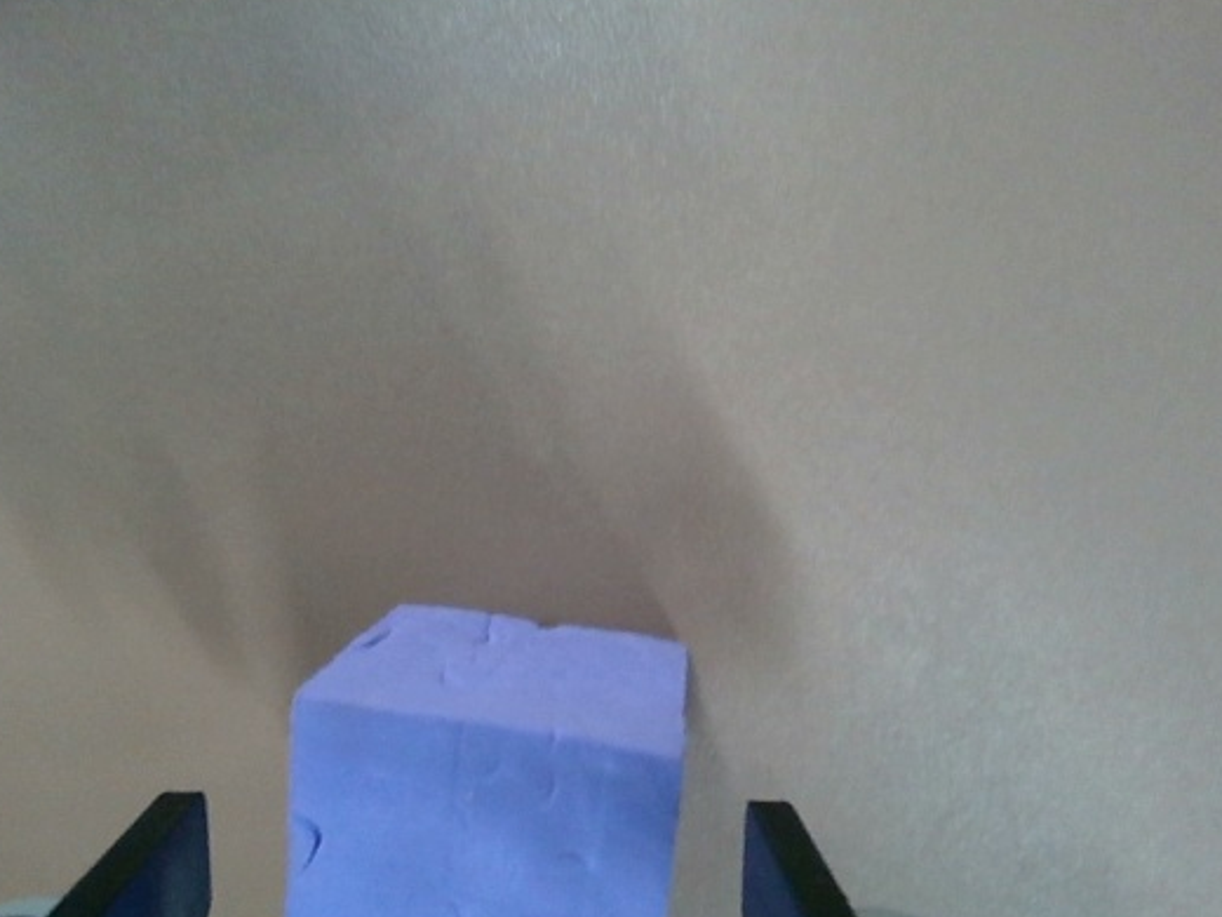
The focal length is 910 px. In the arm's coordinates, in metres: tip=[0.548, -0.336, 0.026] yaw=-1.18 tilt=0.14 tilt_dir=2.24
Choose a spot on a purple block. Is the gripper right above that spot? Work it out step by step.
Purple block: at (487, 831)
Going straight down, the gripper lands at: (478, 846)
Error right in the picture ≈ 0.007 m
Error up in the picture ≈ 0.018 m
Picture right, in the arm's axes = (cos(yaw), sin(yaw)) = (cos(-1.18), sin(-1.18)) = (0.381, -0.925)
Picture up, in the arm's axes = (-sin(yaw), cos(yaw)) = (0.925, 0.381)
Move = error right * picture right + error up * picture up = 0.007 * (0.381, -0.925) + 0.018 * (0.925, 0.381) = (0.019, 0.000) m
Goal = tip + move = (0.548, -0.336) + (0.019, 0.000) = (0.567, -0.336) m
Length of the move = sqrt(0.019^2 + 0.000^2) = 0.019 m
Lined up (within 0.02 m)? 0.019 < 0.02, so yes
